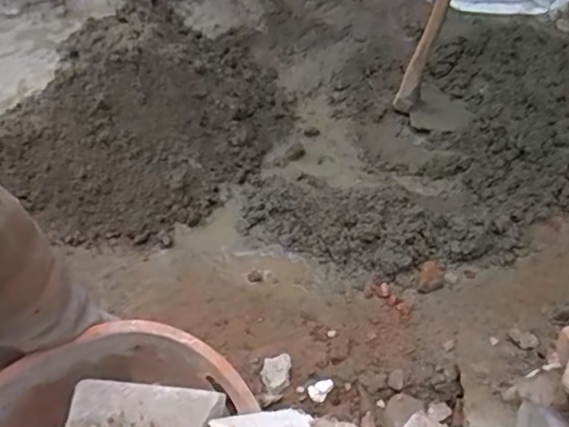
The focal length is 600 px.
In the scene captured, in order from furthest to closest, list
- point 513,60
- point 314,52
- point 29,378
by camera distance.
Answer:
point 314,52 → point 513,60 → point 29,378

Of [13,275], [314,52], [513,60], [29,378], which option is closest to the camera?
[13,275]

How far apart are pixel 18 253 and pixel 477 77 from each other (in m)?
1.266

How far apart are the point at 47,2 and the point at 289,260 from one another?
110.8cm

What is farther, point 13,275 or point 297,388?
point 297,388

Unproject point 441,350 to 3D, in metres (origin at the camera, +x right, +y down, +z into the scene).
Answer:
(0.273, 0.238, 1.008)

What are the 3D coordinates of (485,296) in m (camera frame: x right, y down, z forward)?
(0.385, 0.159, 1.103)

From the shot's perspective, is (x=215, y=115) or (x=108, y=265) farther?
(x=215, y=115)

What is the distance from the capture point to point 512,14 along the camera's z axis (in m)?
1.609

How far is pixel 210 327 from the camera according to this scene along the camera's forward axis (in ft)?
3.667

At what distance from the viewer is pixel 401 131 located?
5.024 feet

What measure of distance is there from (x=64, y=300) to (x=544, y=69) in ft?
4.075

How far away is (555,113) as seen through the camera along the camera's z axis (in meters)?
1.353

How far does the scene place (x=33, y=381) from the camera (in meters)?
0.931

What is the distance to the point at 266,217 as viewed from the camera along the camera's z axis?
128.2cm

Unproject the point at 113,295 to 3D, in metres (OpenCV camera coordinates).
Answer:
(-0.328, 0.161, 1.180)

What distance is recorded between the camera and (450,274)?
1.159m

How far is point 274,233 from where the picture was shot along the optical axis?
50.07 inches

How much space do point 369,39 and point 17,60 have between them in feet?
3.135

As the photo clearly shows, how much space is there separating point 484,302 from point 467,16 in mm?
932

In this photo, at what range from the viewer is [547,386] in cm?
60.1

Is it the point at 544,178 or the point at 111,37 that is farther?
the point at 111,37

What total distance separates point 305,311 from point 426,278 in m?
0.245
